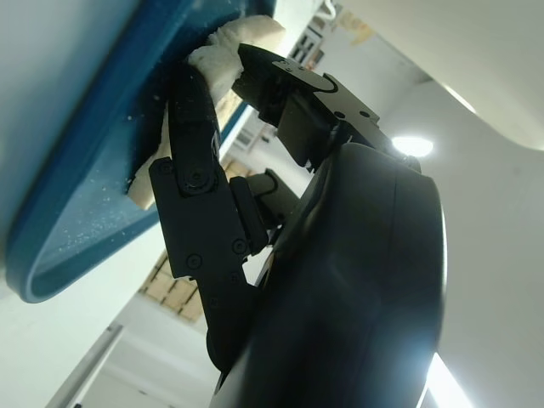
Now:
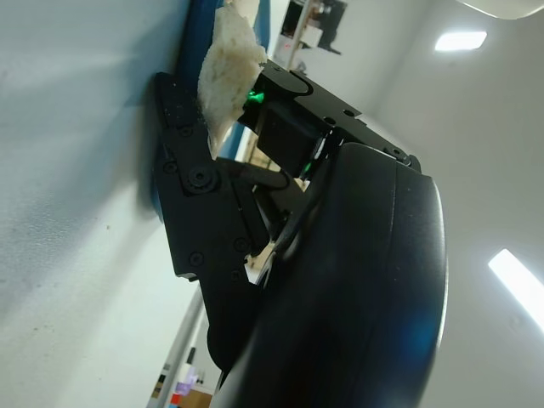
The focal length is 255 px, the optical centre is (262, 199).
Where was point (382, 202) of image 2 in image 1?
on the gripper
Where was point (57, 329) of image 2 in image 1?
out of view
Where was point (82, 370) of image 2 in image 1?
out of view
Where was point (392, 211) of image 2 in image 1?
on the gripper
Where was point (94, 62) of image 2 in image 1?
out of view
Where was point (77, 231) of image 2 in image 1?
out of view
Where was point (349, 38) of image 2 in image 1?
hidden
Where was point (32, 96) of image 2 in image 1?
out of view
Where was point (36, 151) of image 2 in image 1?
out of view
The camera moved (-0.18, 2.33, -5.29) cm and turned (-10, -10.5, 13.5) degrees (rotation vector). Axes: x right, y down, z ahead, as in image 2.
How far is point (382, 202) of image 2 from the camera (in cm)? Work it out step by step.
In image 1: it moves with the camera, so can't triangulate
Estimated depth ≈ 6.2 cm
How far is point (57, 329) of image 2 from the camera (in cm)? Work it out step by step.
In image 1: out of view, so can't triangulate
Estimated depth ≈ 9.8 cm
